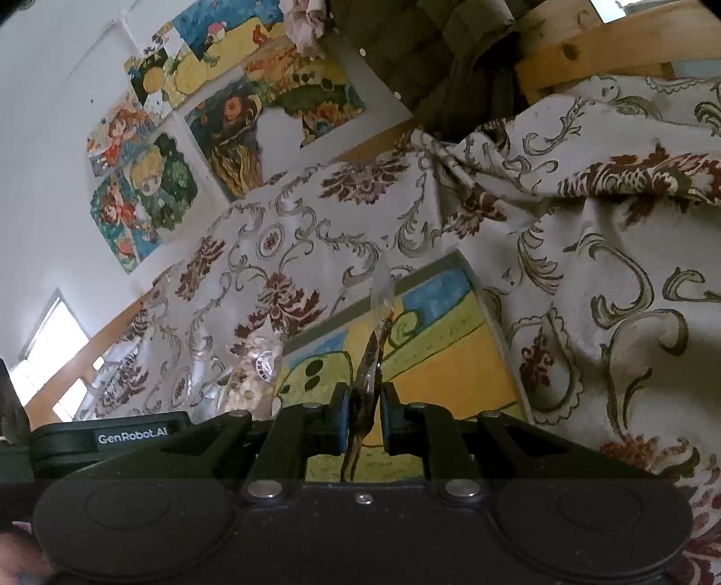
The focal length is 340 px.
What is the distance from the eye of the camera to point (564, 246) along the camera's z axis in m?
0.222

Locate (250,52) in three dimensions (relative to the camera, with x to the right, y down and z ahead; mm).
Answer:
(-366, -829, 799)

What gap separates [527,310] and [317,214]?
17.27 inches

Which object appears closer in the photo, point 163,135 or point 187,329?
point 187,329

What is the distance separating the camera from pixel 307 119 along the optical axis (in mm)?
916

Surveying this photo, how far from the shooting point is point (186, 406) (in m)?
0.439

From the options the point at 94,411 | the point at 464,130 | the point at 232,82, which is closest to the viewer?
the point at 94,411

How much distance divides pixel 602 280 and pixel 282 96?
104.6 centimetres

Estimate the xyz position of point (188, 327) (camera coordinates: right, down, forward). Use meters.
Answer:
(-0.321, 0.031, 0.556)

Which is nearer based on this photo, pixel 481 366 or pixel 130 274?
pixel 481 366

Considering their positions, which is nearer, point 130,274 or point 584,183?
point 584,183

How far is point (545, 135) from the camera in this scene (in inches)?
11.52

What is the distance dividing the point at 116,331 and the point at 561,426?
1.021 metres

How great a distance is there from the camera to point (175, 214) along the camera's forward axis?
3.358 feet

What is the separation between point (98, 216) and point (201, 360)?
3.462ft

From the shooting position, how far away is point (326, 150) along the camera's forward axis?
0.961 m

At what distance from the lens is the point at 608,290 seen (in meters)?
0.156

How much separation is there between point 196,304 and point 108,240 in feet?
2.931

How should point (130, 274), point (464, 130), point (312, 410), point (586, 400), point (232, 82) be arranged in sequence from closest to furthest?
point (312, 410), point (586, 400), point (464, 130), point (232, 82), point (130, 274)

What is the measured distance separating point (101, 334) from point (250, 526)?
973mm

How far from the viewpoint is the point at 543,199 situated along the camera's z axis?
1.012 feet

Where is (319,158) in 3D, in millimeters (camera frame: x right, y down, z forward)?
(-142, -474, 972)

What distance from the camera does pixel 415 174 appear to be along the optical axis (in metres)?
0.537
